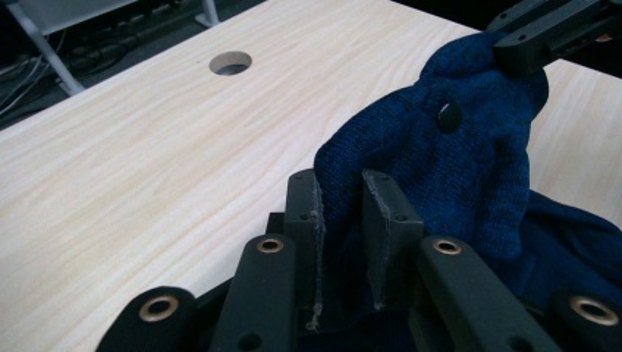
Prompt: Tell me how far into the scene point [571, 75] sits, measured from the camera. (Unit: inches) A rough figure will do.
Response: 14 inches

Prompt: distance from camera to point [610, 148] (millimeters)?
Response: 281 millimeters

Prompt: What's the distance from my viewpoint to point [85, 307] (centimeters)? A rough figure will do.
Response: 21 centimeters

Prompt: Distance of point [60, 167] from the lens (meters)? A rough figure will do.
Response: 0.28 meters

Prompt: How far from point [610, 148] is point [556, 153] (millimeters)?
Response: 50 millimeters

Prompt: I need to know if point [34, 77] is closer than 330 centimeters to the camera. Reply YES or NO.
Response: YES

